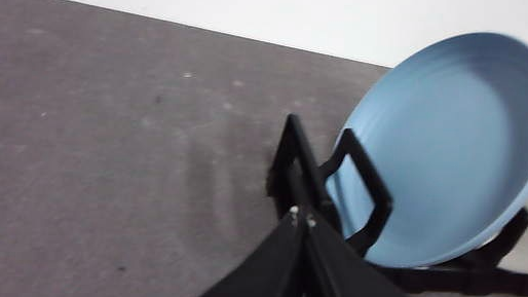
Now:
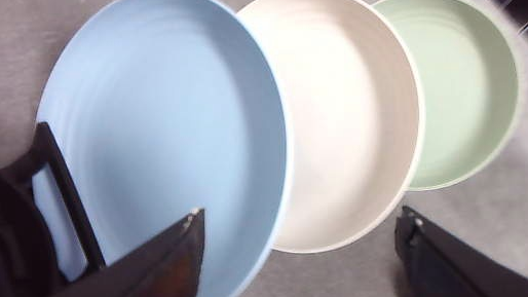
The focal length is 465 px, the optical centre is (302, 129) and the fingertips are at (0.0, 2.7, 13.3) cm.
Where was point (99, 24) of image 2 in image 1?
[389, 79]
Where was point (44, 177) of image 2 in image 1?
[344, 165]
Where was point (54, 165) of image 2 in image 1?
[355, 153]
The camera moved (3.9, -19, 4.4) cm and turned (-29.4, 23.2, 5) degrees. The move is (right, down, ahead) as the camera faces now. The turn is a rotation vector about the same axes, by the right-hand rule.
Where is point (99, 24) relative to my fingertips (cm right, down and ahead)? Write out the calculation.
Same point in image 1: (389, 79)
Lens distortion: small
Without the rotation = (389, 79) rotated by (29.4, -23.2, -5) degrees = (173, -209)
Parallax in y = -209 - 24 = -233 px
Pixels from centre = -209 - 129 = -338 px
Depth = (focal length · move down - pixels from centre · move ahead) / parallax = (465 · (-19) - (-338) · 4.4) / (-233) = (-8835 - (-1487.2)) / (-233) = -7347.8 / (-233) = 31.5 cm
Right of the camera = (x - centre x) · depth / focal length = (99 - 302) · 31.5 / 465 = -13.8 cm
Down from the camera = (y - centre y) · depth / focal length = (24 - 129) · 31.5 / 465 = -7.1 cm
From the fingertips = (right, down, depth) - fingertips = (-13.8, -7.1, 31.5) - (0.0, 2.7, 13.3) = (-13.8, -9.8, 18.2) cm
Between the fingers? no
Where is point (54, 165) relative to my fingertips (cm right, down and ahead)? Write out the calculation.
Same point in image 1: (355, 153)
Lens distortion: small
Without the rotation = (355, 153) rotated by (29.4, -23.2, -5) degrees = (143, -106)
Parallax in y = -106 - 165 = -271 px
Pixels from centre = -106 - 129 = -235 px
Depth = (focal length · move down - pixels from centre · move ahead) / parallax = (465 · (-19) - (-235) · 4.4) / (-271) = (-8835 - (-1034)) / (-271) = -7801 / (-271) = 28.8 cm
Right of the camera ≈ -15.2 cm
Down from the camera ≈ 2.3 cm
From the fingertips = (right, down, depth) - fingertips = (-15.2, 2.3, 28.8) - (0.0, 2.7, 13.3) = (-15.2, -0.4, 15.5) cm
Between the fingers? no
